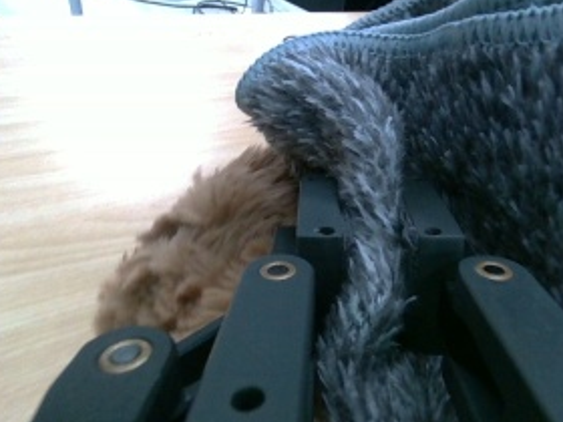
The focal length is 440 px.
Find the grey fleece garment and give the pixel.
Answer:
(559, 123)

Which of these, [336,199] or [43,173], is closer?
[336,199]

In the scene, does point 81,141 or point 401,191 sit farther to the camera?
point 81,141

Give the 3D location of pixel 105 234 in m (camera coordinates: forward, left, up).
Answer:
(0.241, 0.091, -0.012)

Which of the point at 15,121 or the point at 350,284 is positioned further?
the point at 15,121

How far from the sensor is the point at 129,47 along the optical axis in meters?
0.398

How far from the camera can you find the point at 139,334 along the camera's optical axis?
6.7 centimetres

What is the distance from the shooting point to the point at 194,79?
0.374 meters

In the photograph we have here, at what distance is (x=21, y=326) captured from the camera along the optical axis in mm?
198

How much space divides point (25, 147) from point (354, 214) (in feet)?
0.842

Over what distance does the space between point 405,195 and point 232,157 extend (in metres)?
0.218

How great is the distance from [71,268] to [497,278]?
20.5cm

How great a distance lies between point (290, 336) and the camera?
6.1cm

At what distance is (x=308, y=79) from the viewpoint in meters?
0.103

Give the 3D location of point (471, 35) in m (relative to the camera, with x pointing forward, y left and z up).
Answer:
(0.093, -0.042, 0.039)

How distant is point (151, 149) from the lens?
0.976 feet

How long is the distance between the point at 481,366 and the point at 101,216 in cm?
22.5

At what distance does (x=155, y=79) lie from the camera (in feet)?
1.200
